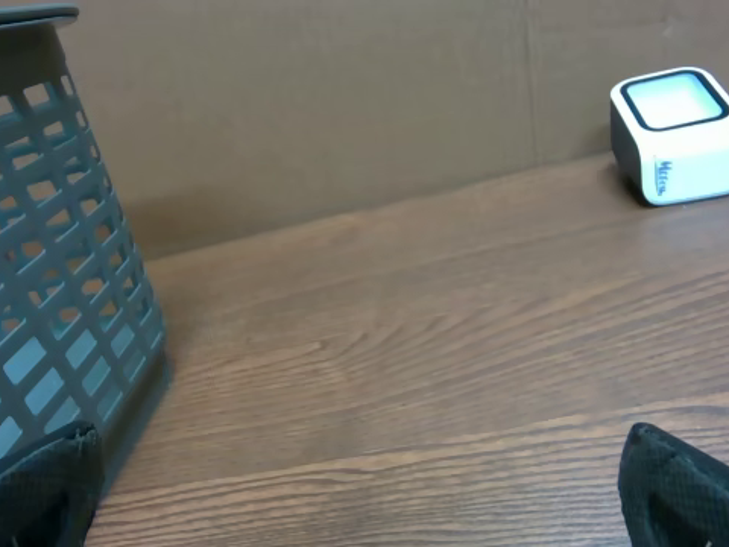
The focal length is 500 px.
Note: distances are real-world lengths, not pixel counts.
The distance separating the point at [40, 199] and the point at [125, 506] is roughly 20.5 centimetres.
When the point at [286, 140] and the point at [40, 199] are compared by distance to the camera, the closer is the point at [40, 199].
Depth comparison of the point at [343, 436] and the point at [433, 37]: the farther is the point at [433, 37].
